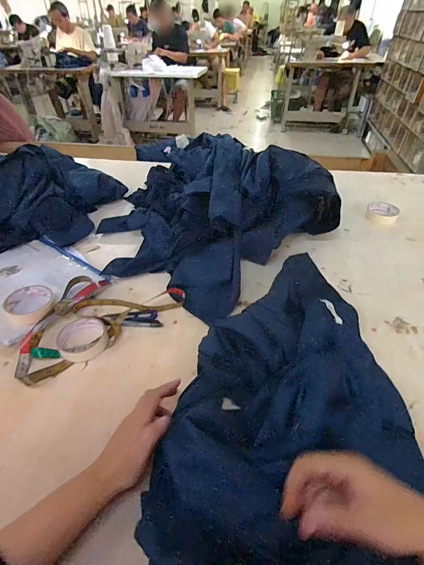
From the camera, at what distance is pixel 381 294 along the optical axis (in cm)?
62.6

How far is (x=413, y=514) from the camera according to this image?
0.261 meters

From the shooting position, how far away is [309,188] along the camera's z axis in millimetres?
714

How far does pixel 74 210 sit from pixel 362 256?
0.774m

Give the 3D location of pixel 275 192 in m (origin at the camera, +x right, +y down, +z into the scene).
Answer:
(0.146, -0.207, 0.700)

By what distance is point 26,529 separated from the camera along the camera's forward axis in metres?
0.308

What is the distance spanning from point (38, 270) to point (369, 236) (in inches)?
31.87

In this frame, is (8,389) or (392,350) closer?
(8,389)

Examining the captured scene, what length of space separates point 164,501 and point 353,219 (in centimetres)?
79.5

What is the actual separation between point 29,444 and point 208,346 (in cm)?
28.2

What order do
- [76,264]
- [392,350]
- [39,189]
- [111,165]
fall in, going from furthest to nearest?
[111,165] → [39,189] → [76,264] → [392,350]

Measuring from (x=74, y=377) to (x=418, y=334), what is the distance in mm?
601

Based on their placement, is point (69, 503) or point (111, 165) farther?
point (111, 165)

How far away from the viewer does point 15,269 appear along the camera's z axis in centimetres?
68.6

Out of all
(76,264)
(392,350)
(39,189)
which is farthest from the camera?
(39,189)

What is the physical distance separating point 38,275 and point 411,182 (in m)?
1.152

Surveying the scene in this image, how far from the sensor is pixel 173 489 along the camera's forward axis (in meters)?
0.339

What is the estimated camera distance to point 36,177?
2.672 ft

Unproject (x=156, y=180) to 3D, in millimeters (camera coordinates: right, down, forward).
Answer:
(-168, -311, 926)

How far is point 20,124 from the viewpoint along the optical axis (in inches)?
67.06

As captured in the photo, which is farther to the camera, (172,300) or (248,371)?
(172,300)

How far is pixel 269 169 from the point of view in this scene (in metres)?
0.707

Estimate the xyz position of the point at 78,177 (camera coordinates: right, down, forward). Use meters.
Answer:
(-0.379, -0.297, 0.861)
